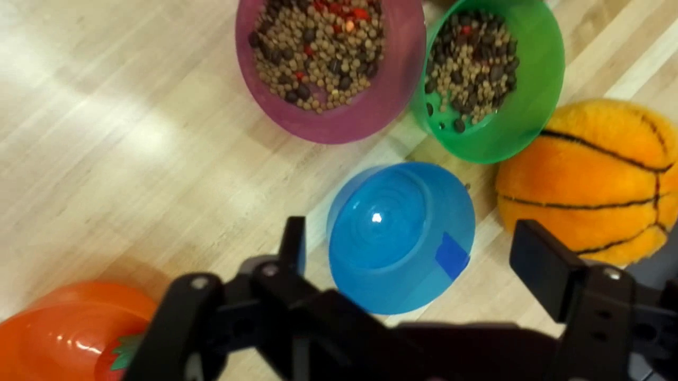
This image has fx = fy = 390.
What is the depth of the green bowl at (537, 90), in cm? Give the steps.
Physical size: about 10.2 cm
Opposite edges: (424, 62), (560, 93)
Size in the image = sqrt((560 - 424)^2 + (93 - 62)^2) = 139 px
Depth = focal length * physical size / size in the image = 390 * 10.2 / 139 = 28.6 cm
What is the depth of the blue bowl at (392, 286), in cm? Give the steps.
Physical size: about 11.6 cm
Opposite edges: (328, 239), (474, 237)
Size in the image = sqrt((474 - 328)^2 + (239 - 237)^2) = 146 px
Depth = focal length * physical size / size in the image = 390 * 11.6 / 146 = 31.0 cm
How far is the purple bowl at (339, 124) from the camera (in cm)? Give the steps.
Physical size: about 12.4 cm
Opposite edges: (241, 71), (421, 71)
Size in the image = 421 - 241 = 180 px
Depth = focal length * physical size / size in the image = 390 * 12.4 / 180 = 26.9 cm
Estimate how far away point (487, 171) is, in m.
0.35
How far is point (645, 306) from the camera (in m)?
0.11
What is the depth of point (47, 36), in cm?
22.3
